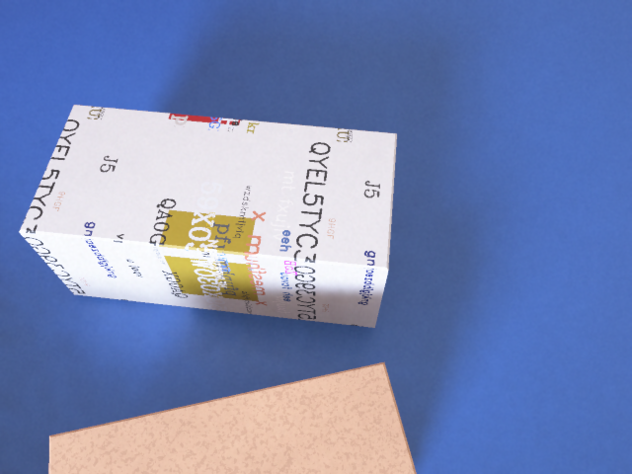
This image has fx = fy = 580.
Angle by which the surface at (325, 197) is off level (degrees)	0°
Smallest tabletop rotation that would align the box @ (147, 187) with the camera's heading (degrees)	83°
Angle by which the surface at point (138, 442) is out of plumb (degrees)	90°
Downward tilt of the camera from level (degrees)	60°
